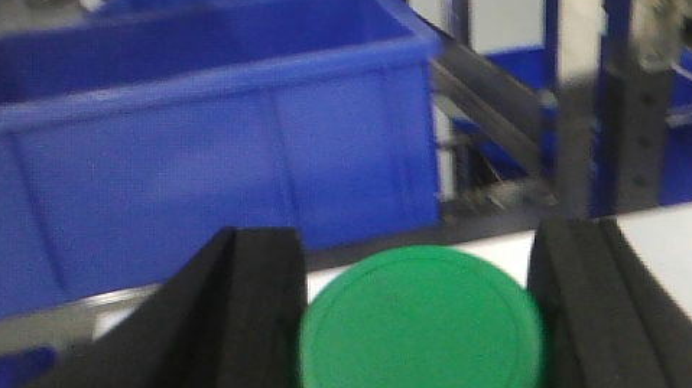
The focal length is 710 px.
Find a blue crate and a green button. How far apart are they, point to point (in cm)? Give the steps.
Blue crate: pixel (136, 136), depth: about 53.6 cm
Green button: pixel (422, 345), depth: about 9.4 cm
Offset across the image: about 20.9 cm
Depth offset = 53.6 - 9.4 = 44.2 cm
Total distance = sqrt(offset across the image^2 + depth offset^2) = sqrt(20.9^2 + 44.2^2) = 48.9 cm
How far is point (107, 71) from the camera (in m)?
0.817
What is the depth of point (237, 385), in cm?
8.6
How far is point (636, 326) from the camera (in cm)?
8.8
